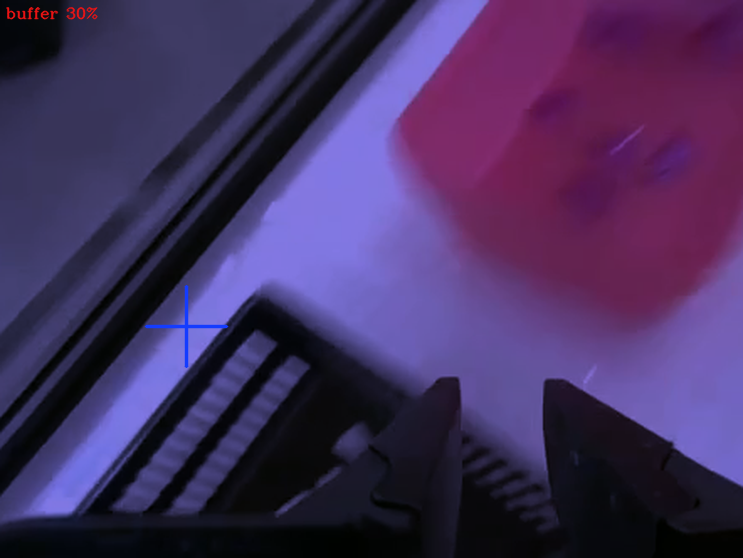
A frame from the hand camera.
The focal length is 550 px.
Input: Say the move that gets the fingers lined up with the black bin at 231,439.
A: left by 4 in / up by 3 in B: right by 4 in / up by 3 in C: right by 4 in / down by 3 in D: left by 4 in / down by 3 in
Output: D
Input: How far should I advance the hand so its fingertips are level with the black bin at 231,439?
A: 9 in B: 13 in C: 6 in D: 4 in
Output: D
